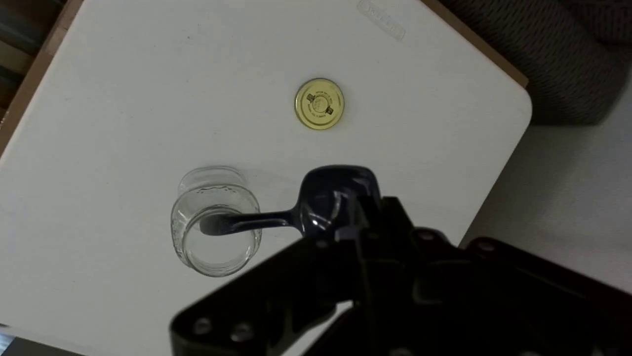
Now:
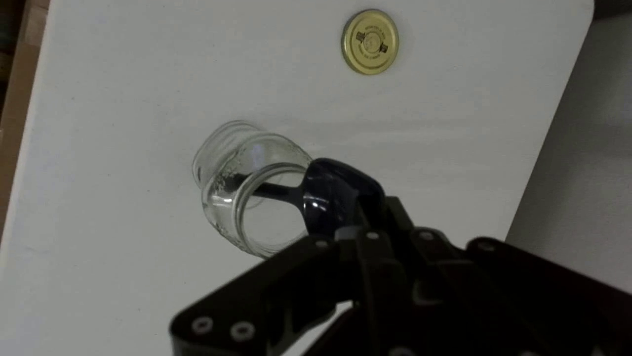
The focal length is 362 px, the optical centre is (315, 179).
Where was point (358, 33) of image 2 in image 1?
[309, 95]
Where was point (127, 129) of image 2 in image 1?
[103, 131]
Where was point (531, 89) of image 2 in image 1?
[464, 170]
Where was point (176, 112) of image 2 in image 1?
[145, 126]
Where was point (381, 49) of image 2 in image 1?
[327, 111]
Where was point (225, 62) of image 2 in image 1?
[194, 96]
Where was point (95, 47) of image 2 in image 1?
[94, 65]
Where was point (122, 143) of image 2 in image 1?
[96, 140]
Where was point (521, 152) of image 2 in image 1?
[449, 223]
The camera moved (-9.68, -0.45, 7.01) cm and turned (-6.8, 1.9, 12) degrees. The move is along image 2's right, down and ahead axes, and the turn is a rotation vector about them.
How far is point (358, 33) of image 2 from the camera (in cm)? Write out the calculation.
In image 1: (309, 95)
Lens distortion: small
Without the rotation = (309, 95) rotated by (6.8, -1.9, -12) degrees = (274, 53)
Disparity in x = 274 − 358 = -84 px
Pixels from centre = 274 − 315 = -41 px
Depth = (focal length × move right − pixels from centre × move ahead) ÷ disparity = (362 × (-9.68) − (-41) × 7.01) ÷ (-84) = (-3504.16 − (-287.41)) ÷ (-84) = -3216.75 ÷ (-84) = 38.3 cm
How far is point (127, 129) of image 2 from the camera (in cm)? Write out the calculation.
In image 1: (103, 131)
Lens distortion: small
Without the rotation = (103, 131) rotated by (6.8, -1.9, -12) degrees = (73, 134)
Disparity in x = 73 − 127 = -54 px
Pixels from centre = 73 − 315 = -242 px
Depth = (focal length × move right − pixels from centre × move ahead) ÷ disparity = (362 × (-9.68) − (-242) × 7.01) ÷ (-54) = (-3504.16 − (-1696.42)) ÷ (-54) = -1807.74 ÷ (-54) = 33.5 cm
